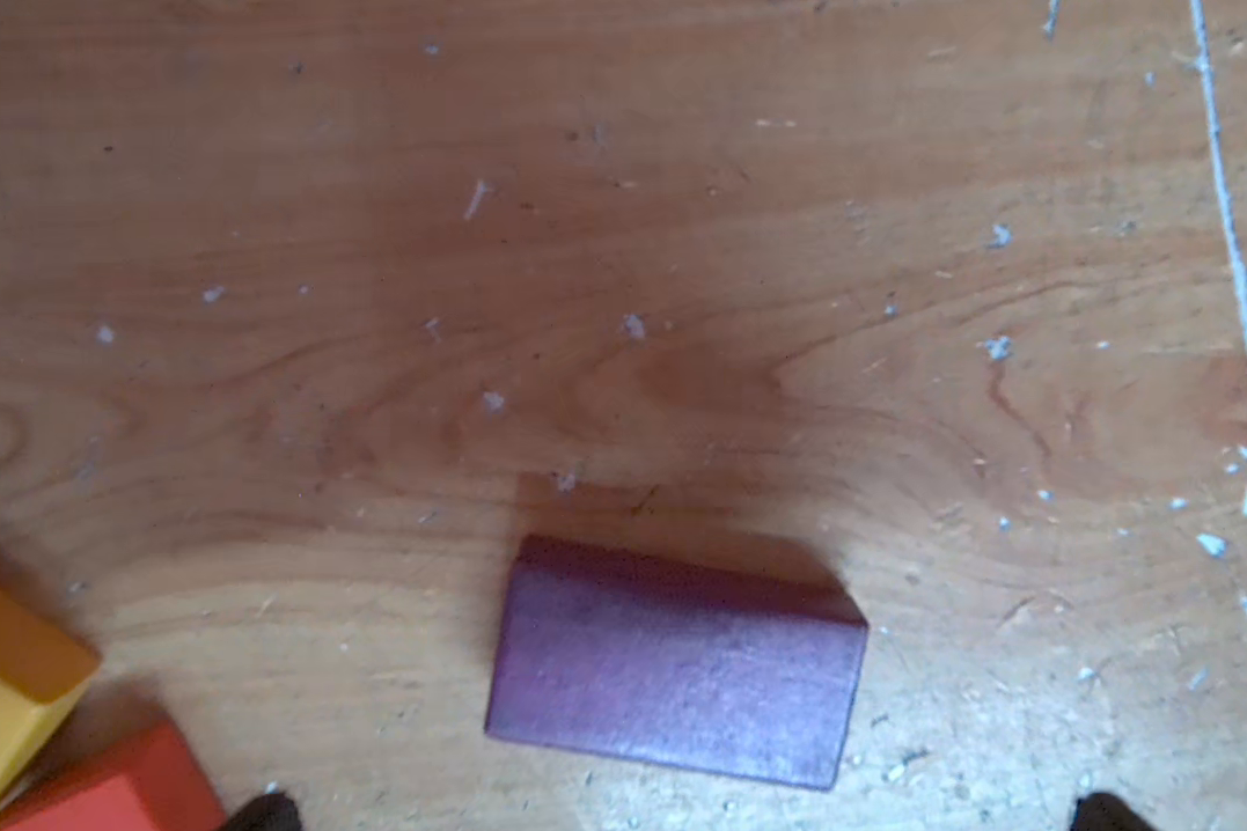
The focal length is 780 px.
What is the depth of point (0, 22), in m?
0.121
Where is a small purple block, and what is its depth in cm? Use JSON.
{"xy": [675, 662], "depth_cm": 12.6}
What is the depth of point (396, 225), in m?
0.128
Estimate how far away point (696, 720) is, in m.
0.127
